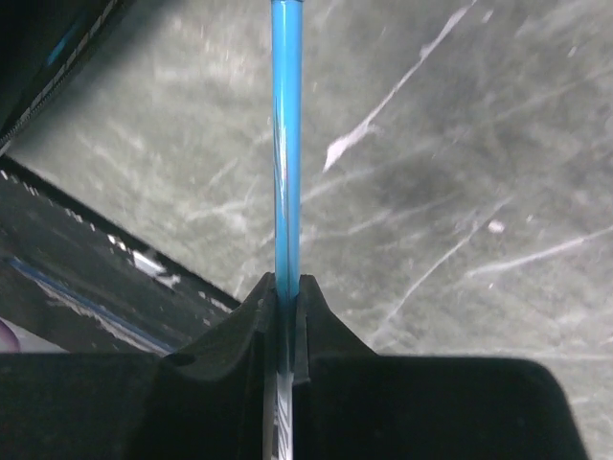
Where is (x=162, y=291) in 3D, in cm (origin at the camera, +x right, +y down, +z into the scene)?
(-9.0, 3.8, 25.8)

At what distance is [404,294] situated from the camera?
23.7cm

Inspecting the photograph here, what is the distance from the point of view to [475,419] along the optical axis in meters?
0.030

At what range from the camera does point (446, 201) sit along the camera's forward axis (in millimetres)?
202

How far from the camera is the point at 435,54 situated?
16.6 cm

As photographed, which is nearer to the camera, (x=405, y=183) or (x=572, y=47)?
(x=572, y=47)

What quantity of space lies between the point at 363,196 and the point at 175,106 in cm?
9.9

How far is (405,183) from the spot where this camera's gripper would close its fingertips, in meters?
0.084

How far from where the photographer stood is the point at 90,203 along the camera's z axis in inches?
9.05

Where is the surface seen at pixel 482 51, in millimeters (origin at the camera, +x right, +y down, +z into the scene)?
(70, -71, 164)

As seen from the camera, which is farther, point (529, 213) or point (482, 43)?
point (529, 213)

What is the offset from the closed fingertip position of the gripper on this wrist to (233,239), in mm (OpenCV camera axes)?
(-34, -13, 81)

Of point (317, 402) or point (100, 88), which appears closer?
point (317, 402)

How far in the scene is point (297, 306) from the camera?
0.110 metres

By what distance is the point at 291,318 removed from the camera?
0.098 meters

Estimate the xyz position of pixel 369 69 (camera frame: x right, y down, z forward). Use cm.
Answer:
(2.6, -6.7, 17.3)

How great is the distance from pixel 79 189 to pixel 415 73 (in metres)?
0.183

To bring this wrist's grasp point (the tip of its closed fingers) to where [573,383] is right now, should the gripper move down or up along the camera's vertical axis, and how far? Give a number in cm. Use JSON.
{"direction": "down", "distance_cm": 7.9}

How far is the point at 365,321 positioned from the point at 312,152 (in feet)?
0.368

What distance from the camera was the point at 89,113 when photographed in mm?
200

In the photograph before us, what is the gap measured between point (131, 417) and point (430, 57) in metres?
0.172

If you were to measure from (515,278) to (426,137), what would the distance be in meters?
0.095

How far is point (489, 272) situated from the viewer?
0.222 m

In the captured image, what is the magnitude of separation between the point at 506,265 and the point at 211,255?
16.1cm

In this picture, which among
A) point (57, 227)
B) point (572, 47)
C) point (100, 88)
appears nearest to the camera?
point (572, 47)

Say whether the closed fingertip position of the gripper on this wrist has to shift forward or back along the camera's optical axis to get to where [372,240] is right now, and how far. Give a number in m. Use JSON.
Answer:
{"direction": "forward", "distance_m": 0.070}

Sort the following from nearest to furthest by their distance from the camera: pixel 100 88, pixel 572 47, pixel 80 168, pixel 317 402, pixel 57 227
pixel 317 402
pixel 572 47
pixel 100 88
pixel 80 168
pixel 57 227
